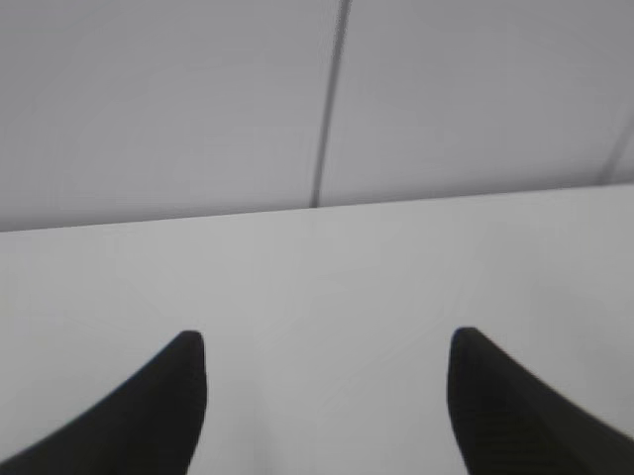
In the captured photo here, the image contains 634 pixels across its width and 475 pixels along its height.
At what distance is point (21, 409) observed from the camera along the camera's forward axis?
27.0 cm

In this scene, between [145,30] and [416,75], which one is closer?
[145,30]

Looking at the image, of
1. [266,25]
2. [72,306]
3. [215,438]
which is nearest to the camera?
[215,438]

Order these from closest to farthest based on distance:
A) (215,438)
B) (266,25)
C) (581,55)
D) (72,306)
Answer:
(215,438) → (72,306) → (266,25) → (581,55)

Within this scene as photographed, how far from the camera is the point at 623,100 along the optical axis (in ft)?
1.78

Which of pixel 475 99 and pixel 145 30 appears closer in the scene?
pixel 145 30

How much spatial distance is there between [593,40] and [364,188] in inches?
10.61

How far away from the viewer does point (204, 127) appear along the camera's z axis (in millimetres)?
433

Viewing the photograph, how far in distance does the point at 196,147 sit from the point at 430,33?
0.767 feet

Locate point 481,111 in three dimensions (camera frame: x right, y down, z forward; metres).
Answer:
(0.173, -0.116, 0.514)

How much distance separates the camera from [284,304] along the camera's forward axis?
0.36 m

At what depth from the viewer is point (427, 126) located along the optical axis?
51.0cm

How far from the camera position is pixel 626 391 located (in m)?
0.33

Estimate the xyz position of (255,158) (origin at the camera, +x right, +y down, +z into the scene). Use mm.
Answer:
(-59, -60, 468)

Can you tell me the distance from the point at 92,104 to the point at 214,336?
0.711ft

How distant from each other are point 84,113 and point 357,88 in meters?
0.23

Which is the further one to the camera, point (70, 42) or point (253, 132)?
point (253, 132)

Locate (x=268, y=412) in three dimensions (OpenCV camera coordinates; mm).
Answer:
(-28, 111, 284)

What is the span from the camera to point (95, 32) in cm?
36.6

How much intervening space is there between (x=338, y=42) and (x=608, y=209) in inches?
13.36

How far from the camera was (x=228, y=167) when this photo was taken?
1.523 feet

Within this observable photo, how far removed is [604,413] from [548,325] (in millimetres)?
74

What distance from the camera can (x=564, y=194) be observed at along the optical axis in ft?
1.76
